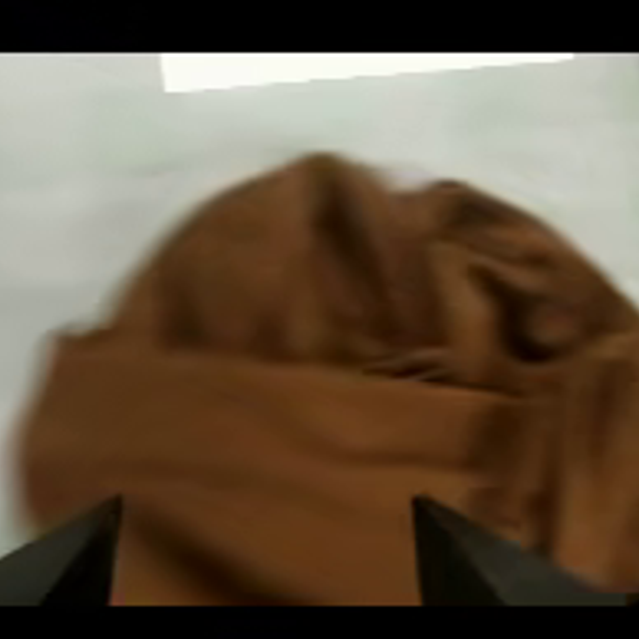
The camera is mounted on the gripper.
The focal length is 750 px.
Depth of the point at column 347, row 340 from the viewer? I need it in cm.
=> I'd say 29.5 cm.
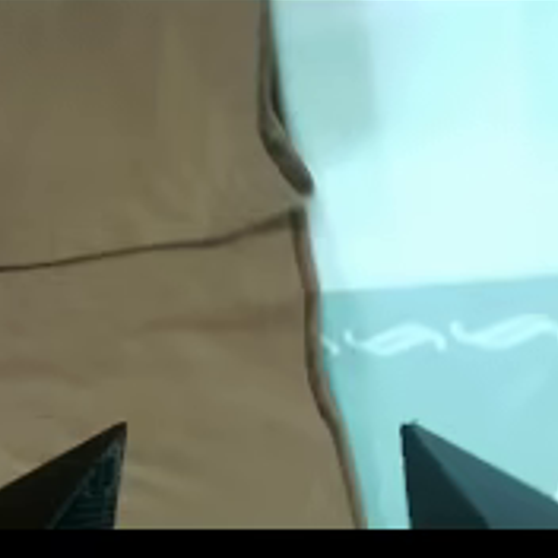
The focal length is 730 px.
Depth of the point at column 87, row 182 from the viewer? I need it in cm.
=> I'd say 26.8 cm.
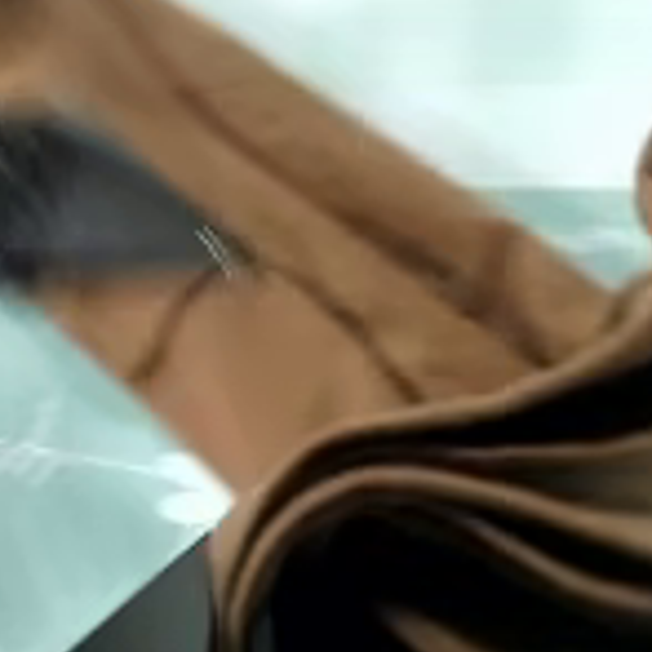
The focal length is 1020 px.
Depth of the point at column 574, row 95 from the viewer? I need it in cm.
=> I'd say 39.5 cm.
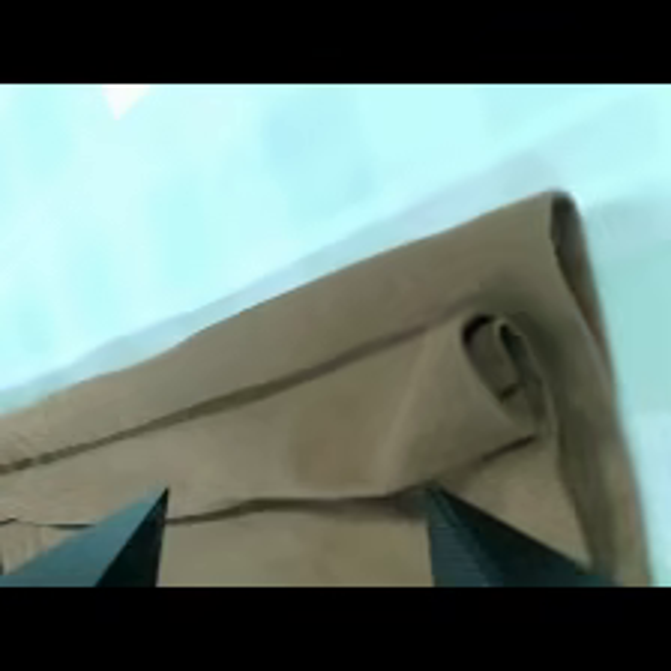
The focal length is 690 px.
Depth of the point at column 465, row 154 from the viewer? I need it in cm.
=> I'd say 19.5 cm.
